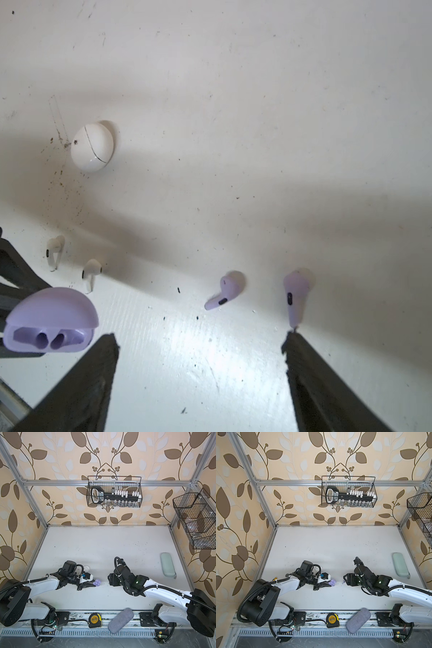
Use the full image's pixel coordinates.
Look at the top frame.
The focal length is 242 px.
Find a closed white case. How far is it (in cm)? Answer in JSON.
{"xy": [92, 147], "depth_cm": 24.5}
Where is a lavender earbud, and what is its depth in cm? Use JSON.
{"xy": [296, 295], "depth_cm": 16.8}
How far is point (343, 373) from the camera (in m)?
0.15
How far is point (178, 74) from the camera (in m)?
0.24
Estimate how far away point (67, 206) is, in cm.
27.6
